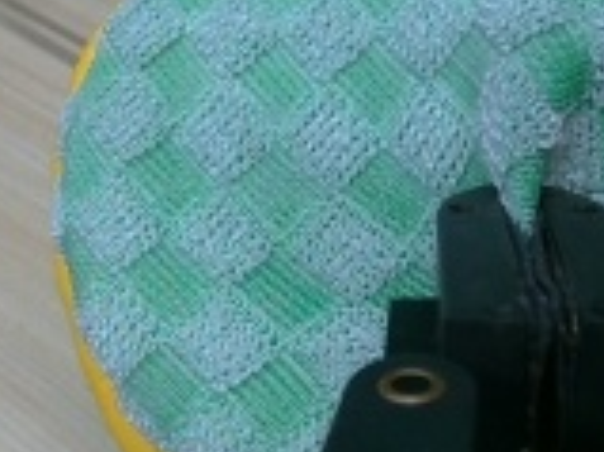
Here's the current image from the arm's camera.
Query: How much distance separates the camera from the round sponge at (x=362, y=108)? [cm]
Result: Looks like 11.6 cm.
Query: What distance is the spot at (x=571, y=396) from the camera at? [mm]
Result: I'd estimate 72 mm.
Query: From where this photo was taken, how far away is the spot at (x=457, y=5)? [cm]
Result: It's roughly 11.2 cm from the lens.
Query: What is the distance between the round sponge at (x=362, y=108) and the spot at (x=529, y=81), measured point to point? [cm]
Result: It's about 2.4 cm.
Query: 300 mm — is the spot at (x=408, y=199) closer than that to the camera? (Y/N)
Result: Y
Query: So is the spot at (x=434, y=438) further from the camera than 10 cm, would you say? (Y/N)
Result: N
